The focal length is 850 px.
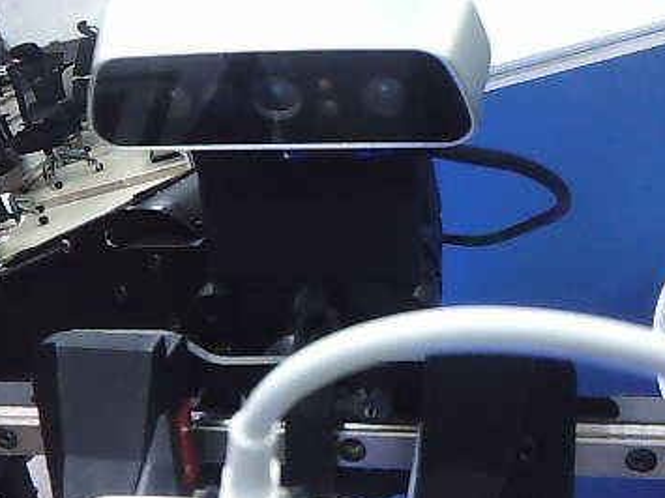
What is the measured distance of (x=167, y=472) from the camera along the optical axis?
0.181m

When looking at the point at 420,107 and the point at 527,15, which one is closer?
the point at 420,107

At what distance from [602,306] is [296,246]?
0.575m

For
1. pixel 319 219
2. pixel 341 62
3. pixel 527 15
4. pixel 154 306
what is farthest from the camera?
pixel 527 15

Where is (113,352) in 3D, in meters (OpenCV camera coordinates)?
(-0.046, 0.022, 0.182)

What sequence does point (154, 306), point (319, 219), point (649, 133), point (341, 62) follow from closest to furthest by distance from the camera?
1. point (341, 62)
2. point (319, 219)
3. point (154, 306)
4. point (649, 133)

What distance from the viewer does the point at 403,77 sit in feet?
0.499

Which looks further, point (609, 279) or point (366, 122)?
point (609, 279)

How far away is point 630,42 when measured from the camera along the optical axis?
0.660 metres

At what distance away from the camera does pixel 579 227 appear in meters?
0.698

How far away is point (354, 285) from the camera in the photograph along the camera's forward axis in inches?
7.81

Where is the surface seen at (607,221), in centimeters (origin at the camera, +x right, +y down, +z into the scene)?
(22.5, -2.2, 69.7)

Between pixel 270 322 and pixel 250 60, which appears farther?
pixel 270 322

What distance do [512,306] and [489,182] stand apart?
4.22 inches

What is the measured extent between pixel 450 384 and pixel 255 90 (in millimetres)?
69

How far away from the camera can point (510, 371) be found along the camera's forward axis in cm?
16.7

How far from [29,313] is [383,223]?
0.213m

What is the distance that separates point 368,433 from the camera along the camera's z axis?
7.62 inches

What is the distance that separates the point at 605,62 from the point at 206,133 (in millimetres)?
559

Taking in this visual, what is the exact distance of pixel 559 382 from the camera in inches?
6.58

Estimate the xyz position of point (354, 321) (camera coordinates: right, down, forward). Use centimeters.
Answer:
(0.5, 1.7, 20.2)

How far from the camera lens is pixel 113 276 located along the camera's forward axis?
0.306 m
